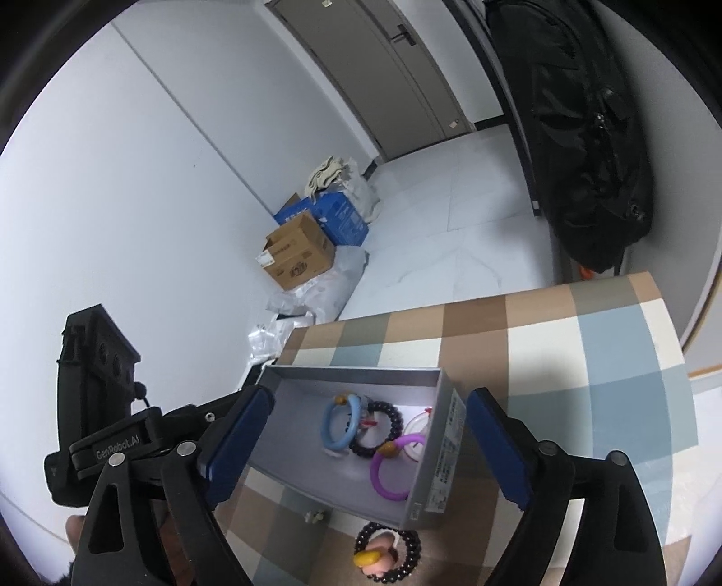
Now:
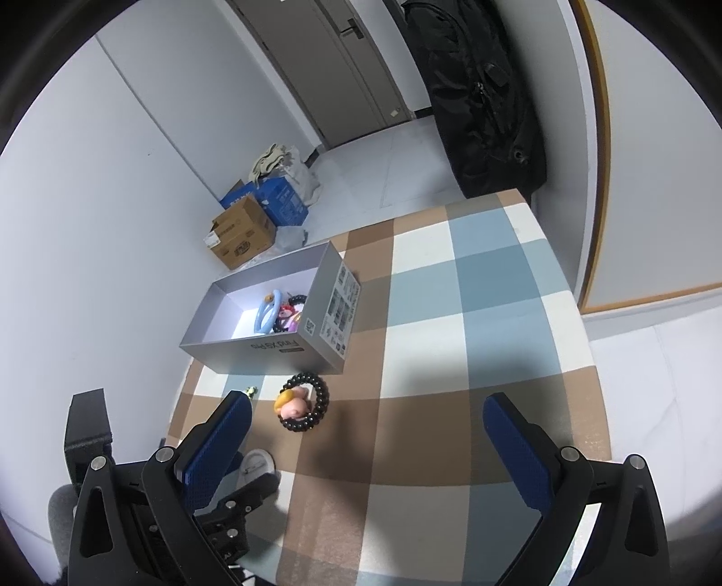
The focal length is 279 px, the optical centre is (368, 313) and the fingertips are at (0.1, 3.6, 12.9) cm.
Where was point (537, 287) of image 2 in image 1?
[671, 439]
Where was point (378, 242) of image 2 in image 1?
[485, 334]
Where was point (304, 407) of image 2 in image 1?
[391, 564]
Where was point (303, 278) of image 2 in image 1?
[392, 390]
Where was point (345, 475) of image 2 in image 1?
out of view
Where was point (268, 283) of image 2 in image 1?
[343, 384]
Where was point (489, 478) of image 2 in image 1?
out of view
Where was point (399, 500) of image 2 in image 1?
out of view
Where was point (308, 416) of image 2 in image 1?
[395, 572]
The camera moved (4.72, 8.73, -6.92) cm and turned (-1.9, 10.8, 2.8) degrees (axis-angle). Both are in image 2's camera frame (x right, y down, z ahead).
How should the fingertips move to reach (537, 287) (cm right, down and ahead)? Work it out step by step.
Match in image 1: (671, 439)
Lens distortion: too large to triangulate
Estimated depth ≈ 18.3 cm
Right of the camera ≈ 12.8 cm
Down from the camera ≈ -1.9 cm
From the fingertips = (right, down, depth) − fingertips = (12.8, -1.9, 18.3) − (0.1, 3.6, 12.9) = (12.7, -5.5, 5.4) cm
Between the fingers? no
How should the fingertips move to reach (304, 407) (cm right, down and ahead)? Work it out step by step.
Match in image 1: (391, 564)
Lens distortion: too large to triangulate
Estimated depth ≈ 20.0 cm
Right of the camera ≈ -4.9 cm
Down from the camera ≈ 7.2 cm
From the fingertips = (right, down, depth) − fingertips = (-4.9, 7.2, 20.0) − (0.1, 3.6, 12.9) = (-5.0, 3.6, 7.1) cm
Between the fingers? no
